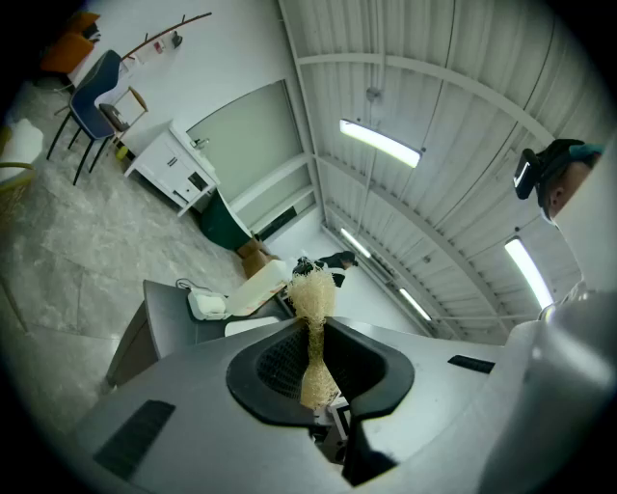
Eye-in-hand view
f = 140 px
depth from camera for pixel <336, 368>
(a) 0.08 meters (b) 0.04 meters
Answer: a
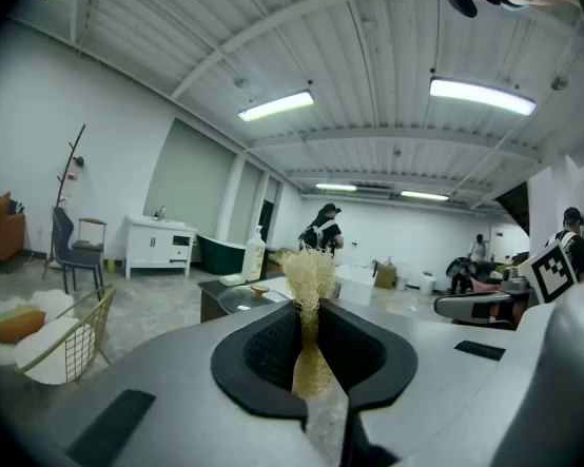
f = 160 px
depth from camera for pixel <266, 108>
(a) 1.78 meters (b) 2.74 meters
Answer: a
